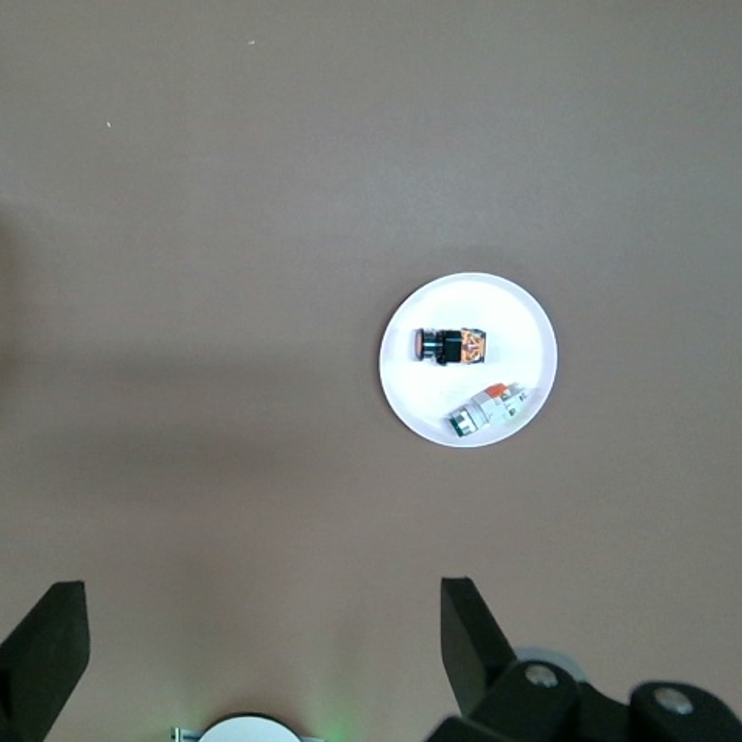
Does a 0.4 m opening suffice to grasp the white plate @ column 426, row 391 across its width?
Yes.
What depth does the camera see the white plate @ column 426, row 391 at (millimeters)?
From the lens, the white plate @ column 426, row 391 is about 645 mm away.
